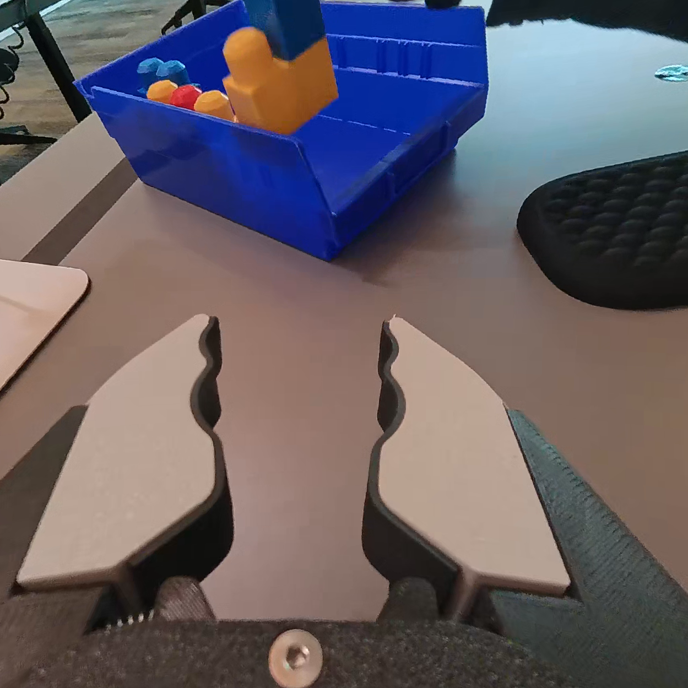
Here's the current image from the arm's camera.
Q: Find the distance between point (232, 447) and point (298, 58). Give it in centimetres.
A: 23.4 centimeters
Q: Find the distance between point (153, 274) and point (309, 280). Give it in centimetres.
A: 13.7 centimeters
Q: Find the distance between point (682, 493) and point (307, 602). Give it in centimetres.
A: 17.5 centimeters
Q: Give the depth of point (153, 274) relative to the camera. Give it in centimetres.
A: 35.9 centimeters
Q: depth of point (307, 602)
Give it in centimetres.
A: 19.6 centimeters
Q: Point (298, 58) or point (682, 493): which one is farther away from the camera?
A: point (298, 58)
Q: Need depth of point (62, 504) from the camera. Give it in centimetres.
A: 6.5 centimeters
